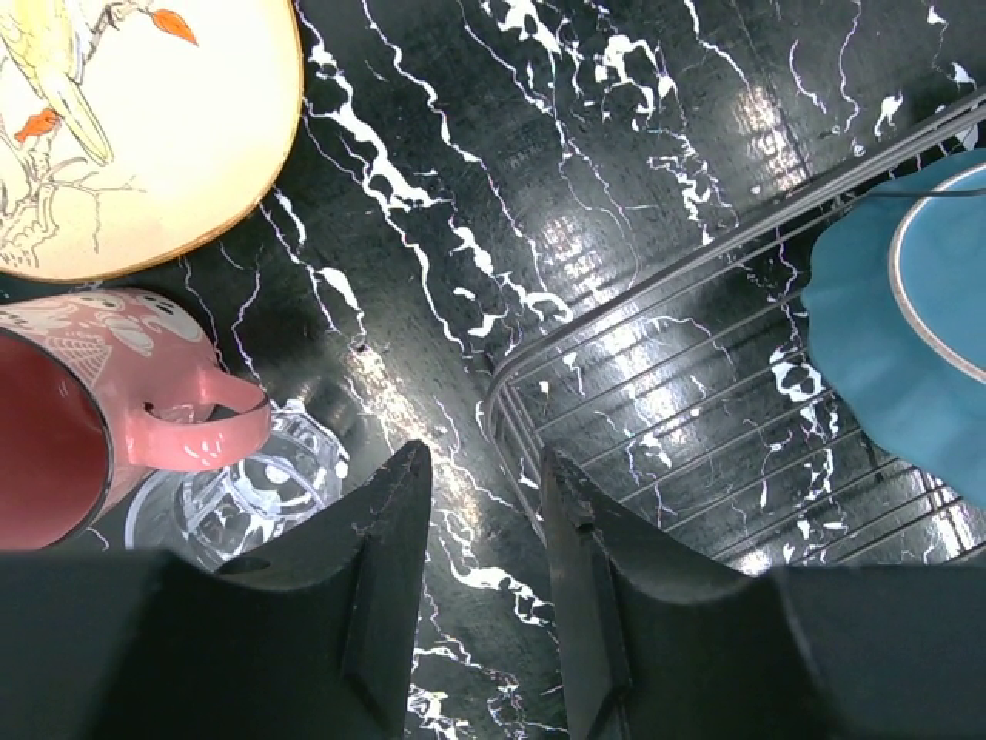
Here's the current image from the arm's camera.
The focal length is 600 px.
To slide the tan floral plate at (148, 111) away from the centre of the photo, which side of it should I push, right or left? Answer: right
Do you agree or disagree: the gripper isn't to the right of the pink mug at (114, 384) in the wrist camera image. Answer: disagree
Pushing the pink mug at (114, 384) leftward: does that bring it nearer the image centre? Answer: no
